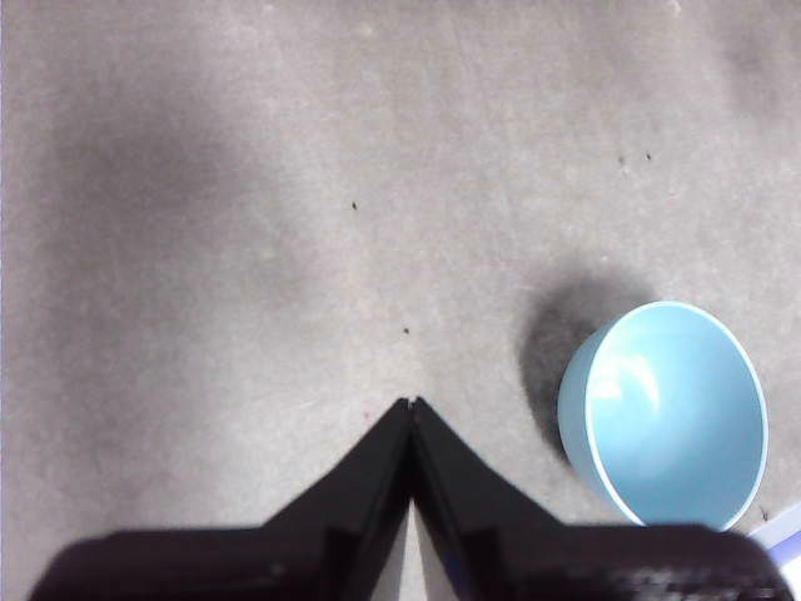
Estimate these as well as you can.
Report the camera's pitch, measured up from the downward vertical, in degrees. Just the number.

22

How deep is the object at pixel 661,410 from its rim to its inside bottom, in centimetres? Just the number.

6

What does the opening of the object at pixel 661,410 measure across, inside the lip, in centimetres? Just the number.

12

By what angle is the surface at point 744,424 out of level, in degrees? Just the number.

70

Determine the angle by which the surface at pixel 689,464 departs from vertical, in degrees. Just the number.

29

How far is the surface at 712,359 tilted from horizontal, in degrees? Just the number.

71

